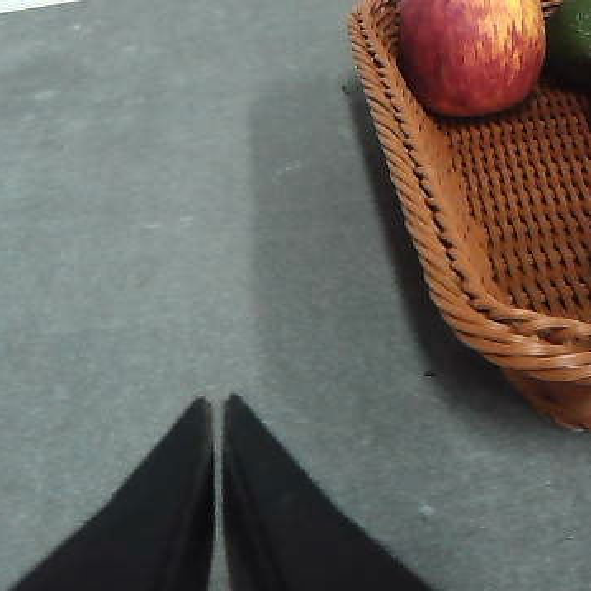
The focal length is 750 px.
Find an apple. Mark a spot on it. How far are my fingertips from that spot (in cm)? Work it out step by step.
Where the fingertips would meet: at (224, 418), depth ~ 12.3 cm
Apple: at (472, 27), depth ~ 35.2 cm
Ahead = object depth - fingertip depth = 35.2 - 12.3 = 22.9 cm
Right of the fingertips ~ 11.8 cm
Down from the fingertips ~ -12.9 cm
Straight-line distance = sqrt(ahead**2 + right**2 + down**2) = sqrt(22.9**2 + 11.8**2 + (-12.9)**2) = 28.8 cm
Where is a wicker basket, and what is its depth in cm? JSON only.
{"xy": [509, 195], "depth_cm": 33.2}
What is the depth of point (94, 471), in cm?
25.9
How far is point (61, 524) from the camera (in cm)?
24.4
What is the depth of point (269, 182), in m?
0.39
